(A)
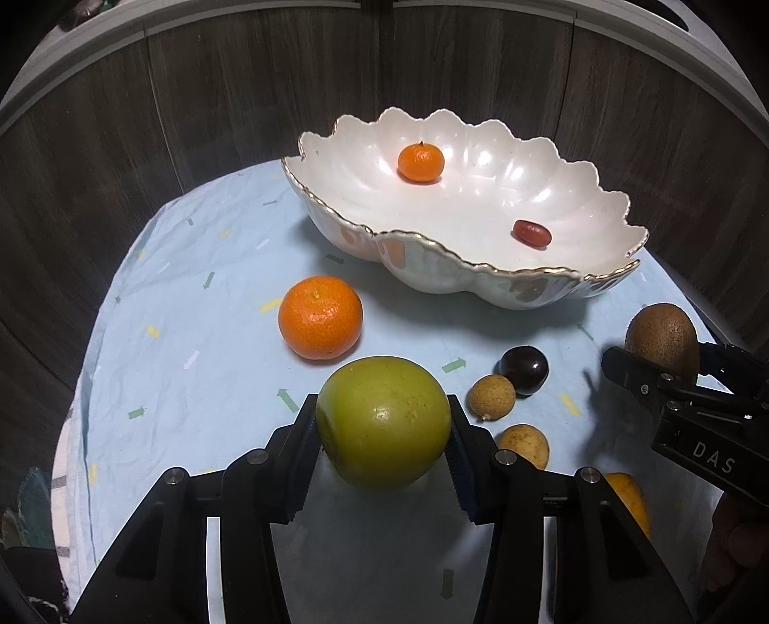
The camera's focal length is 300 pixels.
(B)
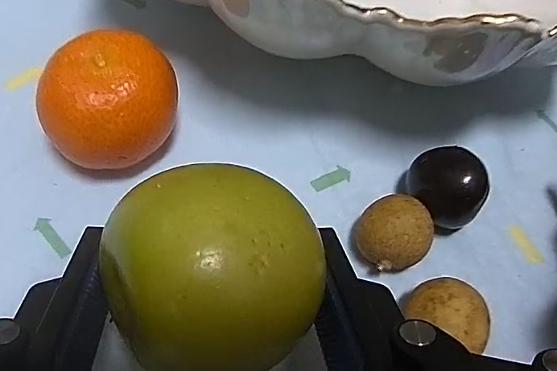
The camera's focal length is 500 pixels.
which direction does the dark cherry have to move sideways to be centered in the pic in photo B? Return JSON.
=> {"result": "left"}
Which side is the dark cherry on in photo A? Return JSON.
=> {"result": "right"}
